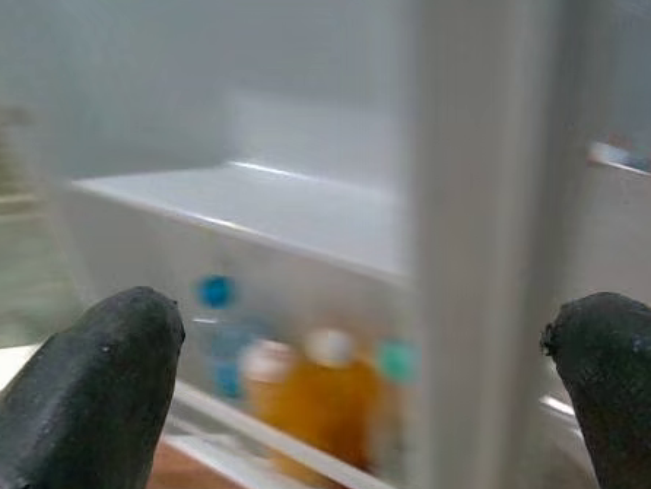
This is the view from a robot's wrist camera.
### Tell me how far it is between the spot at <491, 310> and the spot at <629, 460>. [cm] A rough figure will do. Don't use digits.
Twenty-three centimetres.

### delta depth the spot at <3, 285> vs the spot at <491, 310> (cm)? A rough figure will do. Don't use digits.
Fifty-three centimetres.

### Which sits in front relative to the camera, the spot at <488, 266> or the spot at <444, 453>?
The spot at <488, 266>.

